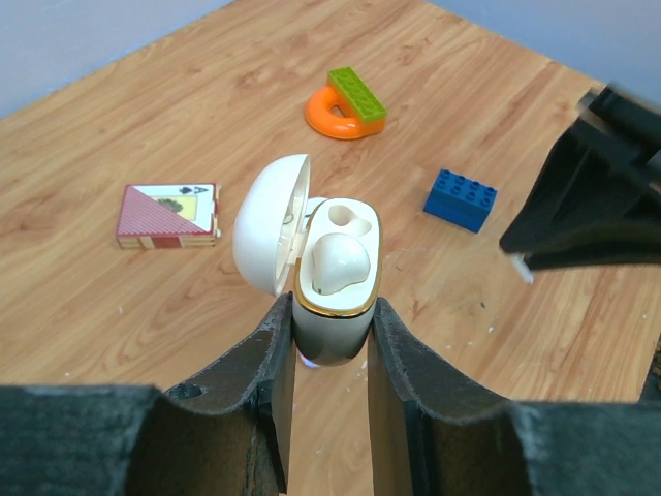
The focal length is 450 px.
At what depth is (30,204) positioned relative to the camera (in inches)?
17.79

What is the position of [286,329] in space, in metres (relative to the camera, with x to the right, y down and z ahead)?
(-0.011, 0.021, 0.114)

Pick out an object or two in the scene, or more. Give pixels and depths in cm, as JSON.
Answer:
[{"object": "charging case", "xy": [332, 346], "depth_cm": 11.7}, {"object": "table", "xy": [48, 310], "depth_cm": 39.0}, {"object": "green brick", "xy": [357, 93], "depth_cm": 54.3}]

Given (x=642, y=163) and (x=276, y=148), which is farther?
(x=276, y=148)

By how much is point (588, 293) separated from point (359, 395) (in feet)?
0.851

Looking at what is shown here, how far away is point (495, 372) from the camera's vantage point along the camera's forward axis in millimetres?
392

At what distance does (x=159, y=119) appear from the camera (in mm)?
535

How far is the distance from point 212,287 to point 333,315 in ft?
1.071

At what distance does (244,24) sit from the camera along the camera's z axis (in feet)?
2.177

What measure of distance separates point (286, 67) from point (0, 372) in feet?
1.560

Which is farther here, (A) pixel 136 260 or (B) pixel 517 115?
(B) pixel 517 115

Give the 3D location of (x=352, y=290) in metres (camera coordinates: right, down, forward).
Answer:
(0.006, 0.011, 0.113)

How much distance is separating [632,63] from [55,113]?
80.0 cm

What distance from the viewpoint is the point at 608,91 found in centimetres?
21.0

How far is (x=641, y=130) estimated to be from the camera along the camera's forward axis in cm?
19.2

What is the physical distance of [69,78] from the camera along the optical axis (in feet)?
1.828

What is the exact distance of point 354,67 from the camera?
2.050ft
